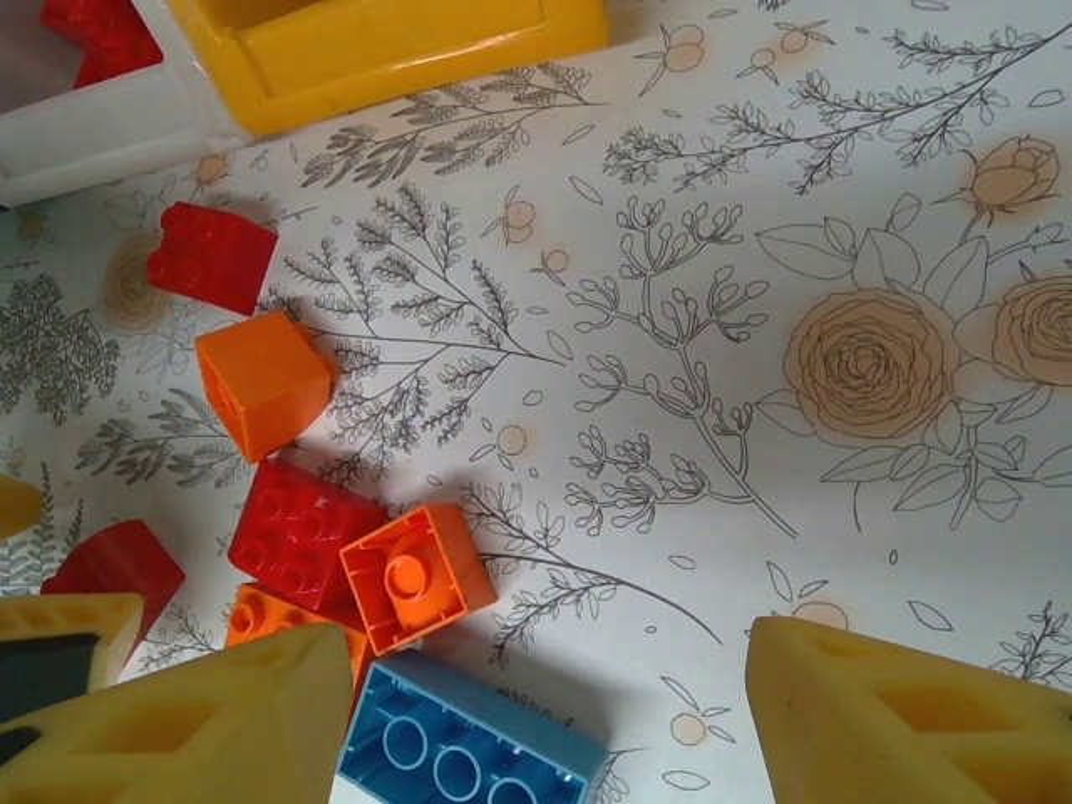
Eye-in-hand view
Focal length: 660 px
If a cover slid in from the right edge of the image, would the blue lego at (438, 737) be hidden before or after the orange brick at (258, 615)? Before.
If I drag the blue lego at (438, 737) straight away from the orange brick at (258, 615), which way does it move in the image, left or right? Right.
